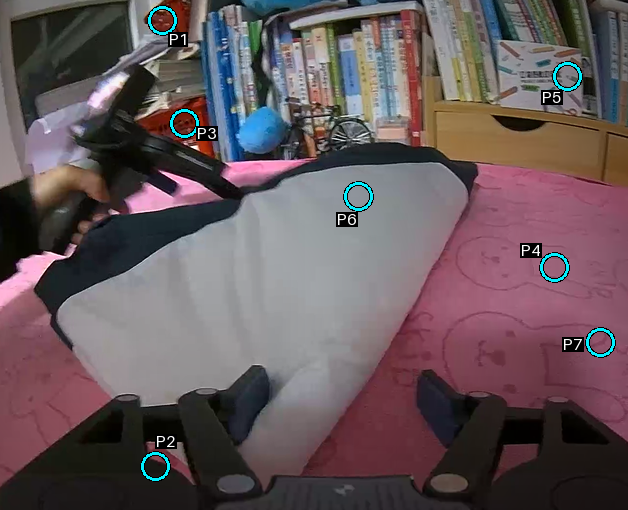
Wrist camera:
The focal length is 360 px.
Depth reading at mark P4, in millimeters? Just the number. 228
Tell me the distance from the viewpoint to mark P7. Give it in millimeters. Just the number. 157
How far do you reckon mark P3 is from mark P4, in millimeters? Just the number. 615
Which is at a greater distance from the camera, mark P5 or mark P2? mark P5
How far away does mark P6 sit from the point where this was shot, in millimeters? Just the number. 240
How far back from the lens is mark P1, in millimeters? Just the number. 555
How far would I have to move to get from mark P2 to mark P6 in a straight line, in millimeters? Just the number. 210
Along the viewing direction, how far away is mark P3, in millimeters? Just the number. 609
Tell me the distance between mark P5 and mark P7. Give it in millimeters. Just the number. 366
